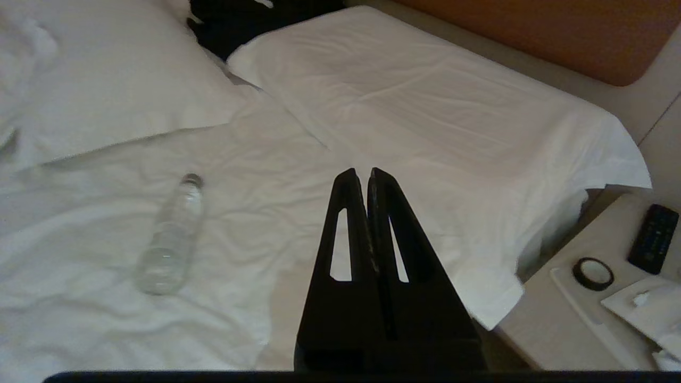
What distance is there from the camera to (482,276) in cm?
47.4

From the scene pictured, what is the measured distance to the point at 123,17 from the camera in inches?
29.65

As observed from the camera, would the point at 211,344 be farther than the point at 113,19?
No

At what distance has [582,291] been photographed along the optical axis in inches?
22.05

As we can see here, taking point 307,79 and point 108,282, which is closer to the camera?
point 108,282

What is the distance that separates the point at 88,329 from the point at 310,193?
36.3 cm

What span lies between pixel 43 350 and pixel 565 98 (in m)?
0.88

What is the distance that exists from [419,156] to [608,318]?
15.15 inches

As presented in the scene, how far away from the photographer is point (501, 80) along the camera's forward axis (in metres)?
0.68

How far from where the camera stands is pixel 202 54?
0.80m

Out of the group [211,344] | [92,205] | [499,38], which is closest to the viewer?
[211,344]

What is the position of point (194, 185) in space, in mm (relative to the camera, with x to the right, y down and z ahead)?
(-257, -14, 603)

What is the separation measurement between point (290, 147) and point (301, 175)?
0.09 m

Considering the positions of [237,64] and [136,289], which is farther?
[237,64]

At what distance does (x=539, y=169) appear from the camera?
52.4cm

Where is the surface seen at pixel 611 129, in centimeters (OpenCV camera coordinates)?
(46.3, -11.0, 58.5)

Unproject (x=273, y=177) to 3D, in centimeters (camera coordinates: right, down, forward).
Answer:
(-12.4, -2.8, 63.7)

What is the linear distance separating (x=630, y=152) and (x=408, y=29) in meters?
0.54

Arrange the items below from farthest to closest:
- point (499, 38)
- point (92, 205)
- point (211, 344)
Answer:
point (499, 38)
point (92, 205)
point (211, 344)

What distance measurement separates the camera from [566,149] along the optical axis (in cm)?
55.0

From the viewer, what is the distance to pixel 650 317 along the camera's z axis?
0.51 meters

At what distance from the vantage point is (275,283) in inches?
19.22

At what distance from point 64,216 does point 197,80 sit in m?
0.37
